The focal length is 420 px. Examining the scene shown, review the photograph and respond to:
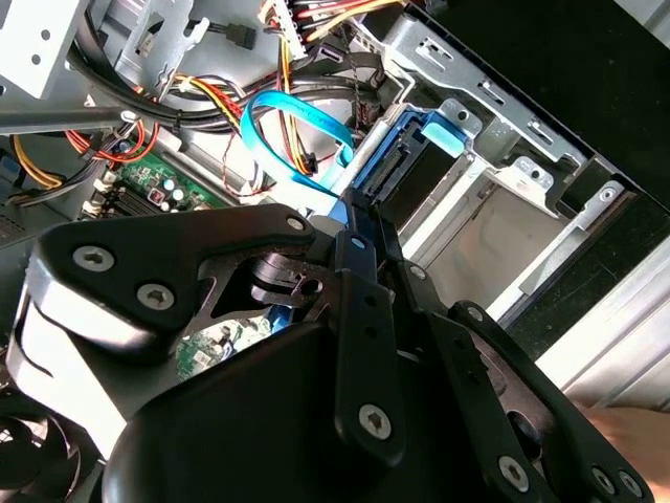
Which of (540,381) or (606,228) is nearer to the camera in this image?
(540,381)

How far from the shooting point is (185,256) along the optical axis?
0.274 ft

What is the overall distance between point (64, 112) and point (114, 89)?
34mm

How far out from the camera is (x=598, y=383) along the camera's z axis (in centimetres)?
36.4

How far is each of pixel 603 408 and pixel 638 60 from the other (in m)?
0.349

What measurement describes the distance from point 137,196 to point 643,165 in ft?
1.019

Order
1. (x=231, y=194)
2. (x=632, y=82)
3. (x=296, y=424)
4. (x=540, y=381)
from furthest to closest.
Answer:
1. (x=231, y=194)
2. (x=632, y=82)
3. (x=540, y=381)
4. (x=296, y=424)

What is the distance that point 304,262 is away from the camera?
110mm

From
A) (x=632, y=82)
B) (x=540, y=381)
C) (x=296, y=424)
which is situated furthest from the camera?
(x=632, y=82)

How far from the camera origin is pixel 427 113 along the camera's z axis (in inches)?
6.18

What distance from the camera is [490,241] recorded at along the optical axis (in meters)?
0.252

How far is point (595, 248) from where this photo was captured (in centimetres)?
14.8

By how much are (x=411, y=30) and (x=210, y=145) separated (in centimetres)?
21.9

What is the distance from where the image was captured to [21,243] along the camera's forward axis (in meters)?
0.295

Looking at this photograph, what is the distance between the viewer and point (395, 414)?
0.069 m

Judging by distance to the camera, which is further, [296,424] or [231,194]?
[231,194]

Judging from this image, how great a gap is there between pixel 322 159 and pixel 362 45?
0.282ft

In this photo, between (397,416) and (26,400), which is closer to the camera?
(397,416)

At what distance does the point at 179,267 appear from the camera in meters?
0.080

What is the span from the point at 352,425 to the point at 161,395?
0.030 meters

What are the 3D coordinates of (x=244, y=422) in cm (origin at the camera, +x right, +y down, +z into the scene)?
(-1.4, 2.7, 6.3)

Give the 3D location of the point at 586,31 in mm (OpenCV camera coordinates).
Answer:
(78, -67, 127)

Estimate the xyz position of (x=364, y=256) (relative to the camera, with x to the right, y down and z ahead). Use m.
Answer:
(0.009, 0.002, 0.118)
